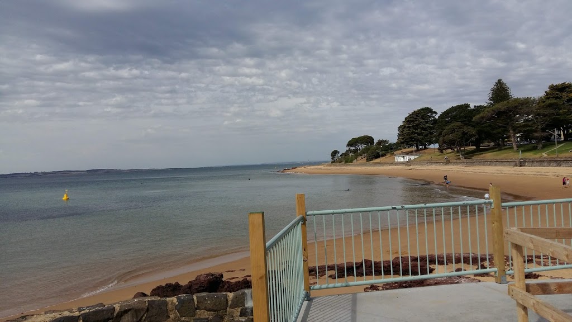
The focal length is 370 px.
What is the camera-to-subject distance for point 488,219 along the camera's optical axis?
1542cm

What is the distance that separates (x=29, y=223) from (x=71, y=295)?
68.5ft

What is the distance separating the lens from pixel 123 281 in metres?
10.5

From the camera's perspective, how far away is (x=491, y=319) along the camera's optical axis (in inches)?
152

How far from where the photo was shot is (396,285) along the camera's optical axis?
7.08 metres

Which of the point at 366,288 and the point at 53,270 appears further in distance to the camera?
the point at 53,270

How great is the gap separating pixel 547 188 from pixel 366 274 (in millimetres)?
22981

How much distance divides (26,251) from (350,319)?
16942mm

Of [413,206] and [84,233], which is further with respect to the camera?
[84,233]

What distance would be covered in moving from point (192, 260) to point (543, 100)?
5546 centimetres

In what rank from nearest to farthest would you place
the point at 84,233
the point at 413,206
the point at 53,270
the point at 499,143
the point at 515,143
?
the point at 413,206 < the point at 53,270 < the point at 84,233 < the point at 515,143 < the point at 499,143

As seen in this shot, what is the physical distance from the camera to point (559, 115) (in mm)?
47344

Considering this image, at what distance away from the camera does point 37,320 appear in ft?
18.0

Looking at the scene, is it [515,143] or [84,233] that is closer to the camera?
[84,233]

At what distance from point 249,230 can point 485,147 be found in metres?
77.0

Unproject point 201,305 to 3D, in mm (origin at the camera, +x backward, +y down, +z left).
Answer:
(-5371, 2078, 1210)

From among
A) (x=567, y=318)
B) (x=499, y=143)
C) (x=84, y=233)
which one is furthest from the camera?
(x=499, y=143)

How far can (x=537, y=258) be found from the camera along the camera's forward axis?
8422 mm

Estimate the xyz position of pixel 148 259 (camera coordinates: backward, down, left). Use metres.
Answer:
(-12.94, 3.42, 4.77)

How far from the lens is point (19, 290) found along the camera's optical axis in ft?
33.3

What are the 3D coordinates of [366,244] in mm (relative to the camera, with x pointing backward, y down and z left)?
(-12570, 2812, -2699)

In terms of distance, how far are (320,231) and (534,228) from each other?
13474 millimetres

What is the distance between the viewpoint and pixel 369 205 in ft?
81.0
